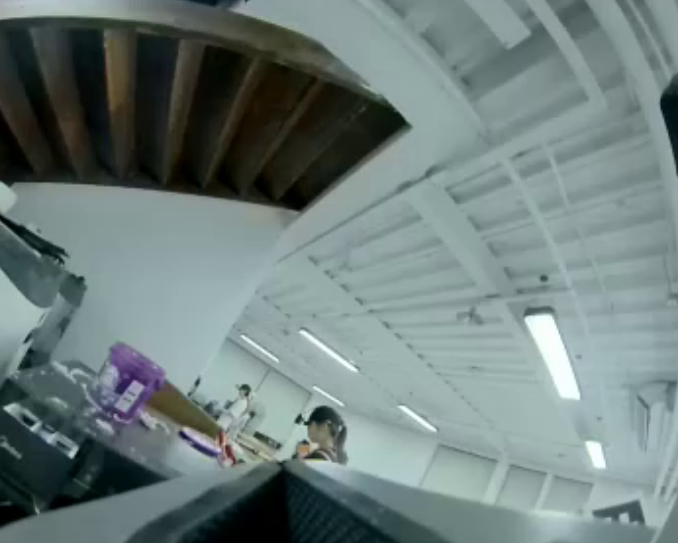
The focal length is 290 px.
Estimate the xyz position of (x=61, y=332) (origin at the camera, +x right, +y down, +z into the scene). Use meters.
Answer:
(-1.434, 0.275, 1.103)

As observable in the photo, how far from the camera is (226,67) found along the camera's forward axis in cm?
108.3

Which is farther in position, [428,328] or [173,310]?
[428,328]

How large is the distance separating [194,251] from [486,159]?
1.80 m

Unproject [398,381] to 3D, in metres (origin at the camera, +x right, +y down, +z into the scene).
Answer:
(1.015, 1.755, 4.642)

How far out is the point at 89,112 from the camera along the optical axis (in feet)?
3.63

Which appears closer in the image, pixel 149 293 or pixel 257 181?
pixel 149 293

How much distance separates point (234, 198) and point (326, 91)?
1.05 meters

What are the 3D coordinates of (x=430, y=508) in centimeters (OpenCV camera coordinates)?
(2.8, 6.4, 6.6)

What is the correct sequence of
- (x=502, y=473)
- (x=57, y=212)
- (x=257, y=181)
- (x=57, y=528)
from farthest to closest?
1. (x=502, y=473)
2. (x=257, y=181)
3. (x=57, y=212)
4. (x=57, y=528)

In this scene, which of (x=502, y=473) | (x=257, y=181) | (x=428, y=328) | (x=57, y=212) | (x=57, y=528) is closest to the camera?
(x=57, y=528)

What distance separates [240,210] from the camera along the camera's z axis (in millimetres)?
2135

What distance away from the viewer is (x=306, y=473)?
3.40 inches

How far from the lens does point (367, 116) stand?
1566mm

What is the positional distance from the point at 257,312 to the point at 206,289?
279.3cm

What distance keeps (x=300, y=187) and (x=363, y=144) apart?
687mm

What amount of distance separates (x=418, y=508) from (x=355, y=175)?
1.77 meters

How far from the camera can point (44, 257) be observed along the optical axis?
23.12 inches

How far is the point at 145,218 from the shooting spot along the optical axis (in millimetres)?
1724

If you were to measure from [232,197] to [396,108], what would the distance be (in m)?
1.30

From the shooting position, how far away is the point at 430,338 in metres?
3.27

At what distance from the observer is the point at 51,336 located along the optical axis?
1016 millimetres

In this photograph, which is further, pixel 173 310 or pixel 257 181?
pixel 257 181
